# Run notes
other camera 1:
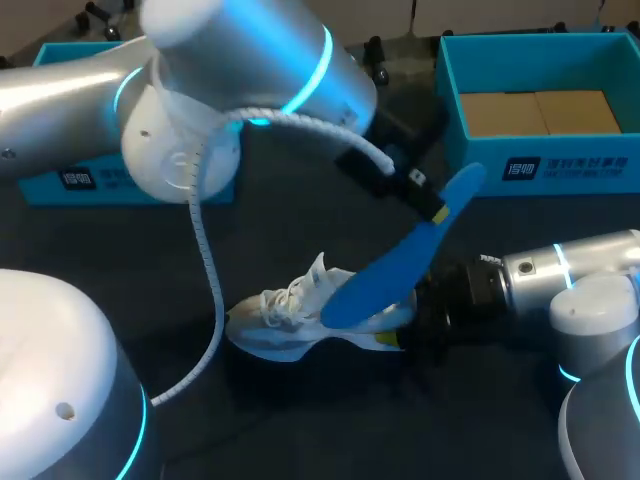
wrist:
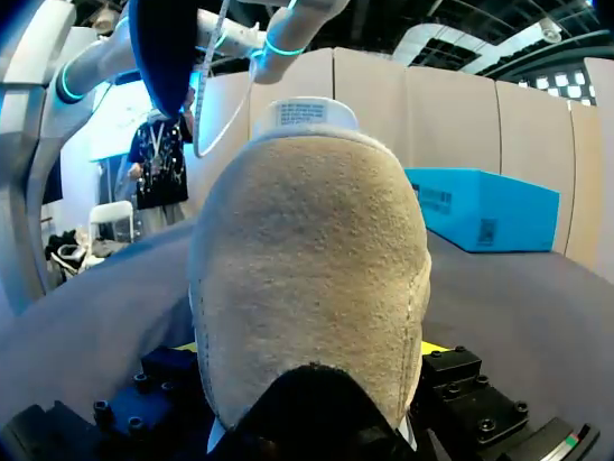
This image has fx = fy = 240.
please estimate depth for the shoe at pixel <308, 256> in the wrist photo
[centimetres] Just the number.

6

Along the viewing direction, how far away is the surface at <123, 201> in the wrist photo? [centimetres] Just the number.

152

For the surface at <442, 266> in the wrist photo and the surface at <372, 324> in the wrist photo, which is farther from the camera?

surface at <442, 266> in the wrist photo

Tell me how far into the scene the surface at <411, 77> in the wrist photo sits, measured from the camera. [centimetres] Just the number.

153

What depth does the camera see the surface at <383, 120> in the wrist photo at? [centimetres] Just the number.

158

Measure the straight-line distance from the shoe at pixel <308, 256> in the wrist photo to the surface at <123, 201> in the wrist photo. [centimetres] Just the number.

212

